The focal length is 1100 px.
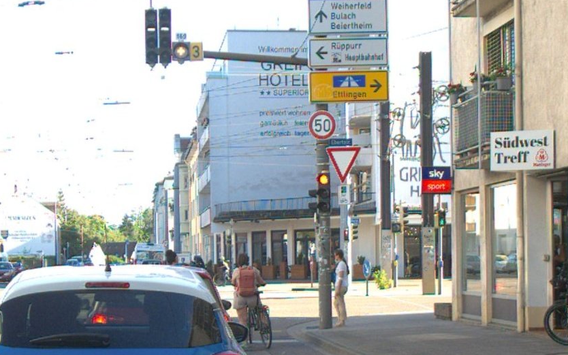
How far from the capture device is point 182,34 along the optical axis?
23348 mm

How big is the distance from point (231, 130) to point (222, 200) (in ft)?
14.9

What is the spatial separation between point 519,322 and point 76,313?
14.1 m

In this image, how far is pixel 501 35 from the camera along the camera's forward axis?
2122 cm

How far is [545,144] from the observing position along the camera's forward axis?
17848mm

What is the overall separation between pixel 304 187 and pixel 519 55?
55.5m

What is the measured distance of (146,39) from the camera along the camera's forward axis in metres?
23.1

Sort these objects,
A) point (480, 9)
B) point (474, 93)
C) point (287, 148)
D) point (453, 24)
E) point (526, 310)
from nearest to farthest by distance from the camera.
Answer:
1. point (526, 310)
2. point (480, 9)
3. point (474, 93)
4. point (453, 24)
5. point (287, 148)

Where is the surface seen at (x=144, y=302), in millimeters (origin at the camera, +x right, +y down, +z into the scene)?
(-737, 625, 5750)

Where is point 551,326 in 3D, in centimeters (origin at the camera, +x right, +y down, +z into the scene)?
(403, 214, 1670)

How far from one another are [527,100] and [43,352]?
14952 mm

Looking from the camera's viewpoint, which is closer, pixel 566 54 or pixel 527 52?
pixel 566 54

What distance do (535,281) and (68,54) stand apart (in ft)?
35.0

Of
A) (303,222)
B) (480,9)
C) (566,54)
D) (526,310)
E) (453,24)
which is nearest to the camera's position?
(566,54)

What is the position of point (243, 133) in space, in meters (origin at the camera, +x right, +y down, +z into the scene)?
(-2.74, -2.81, 74.39)

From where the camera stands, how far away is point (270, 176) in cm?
7450

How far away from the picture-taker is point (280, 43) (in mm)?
75234

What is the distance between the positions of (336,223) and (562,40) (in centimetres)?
5108

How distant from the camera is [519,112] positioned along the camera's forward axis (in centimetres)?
1939

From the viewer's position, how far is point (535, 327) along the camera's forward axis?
19.0 meters

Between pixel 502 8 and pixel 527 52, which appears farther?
pixel 502 8

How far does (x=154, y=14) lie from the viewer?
910 inches
